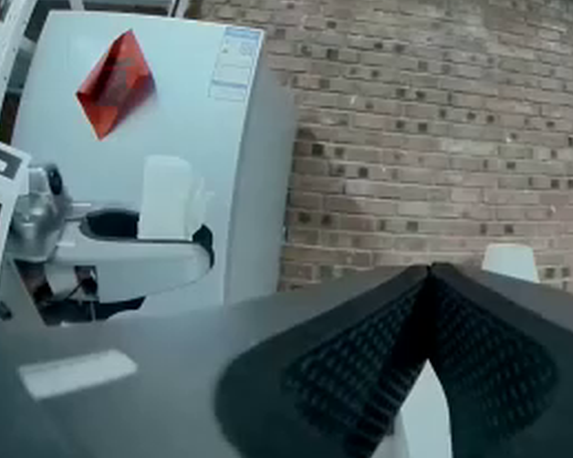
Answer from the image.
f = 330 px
quick q: pixel column 556, row 63 under 40 cm from the cam?
Nope

How far from pixel column 547, row 131 is pixel column 200, row 264? (Unit: centimeters)
128

depth of pixel column 410, row 51
(Unit: centimeters)
104

How far apart are pixel column 556, row 63 and pixel column 341, row 69 in real space, point to point? (Unit: centimeters)
90

In the actual world, pixel column 330, row 89 is how far from pixel column 410, row 51? (Unit: centimeters)
33

Depth reading at pixel column 341, row 69? (Unit: centimeters)
110

How far does pixel column 529, row 74 lie from the point of view of this shot? (Unit: centimeters)
94

